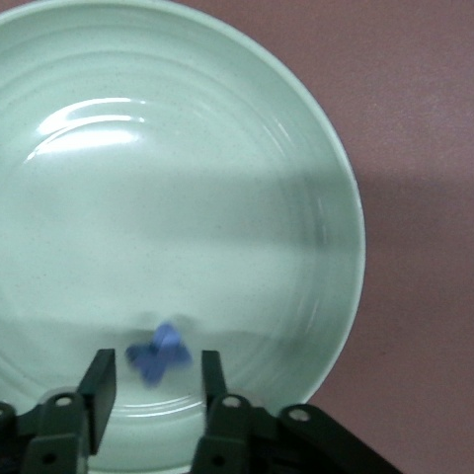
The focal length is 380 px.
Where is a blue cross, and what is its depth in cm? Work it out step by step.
Position in the image: (165, 353)
Edges: (139, 368), (181, 340)
Span in the image = √((181 − 139)² + (368 − 340)²) = 50 px
Actual span ≈ 2.5 cm
Depth = focal length × actual span / span in the image = 380 × 2.5 / 50 = 19.0 cm
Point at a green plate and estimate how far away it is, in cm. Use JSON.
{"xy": [102, 170], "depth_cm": 16.6}
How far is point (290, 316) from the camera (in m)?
0.17
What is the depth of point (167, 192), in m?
0.17
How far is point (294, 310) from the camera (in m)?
0.17
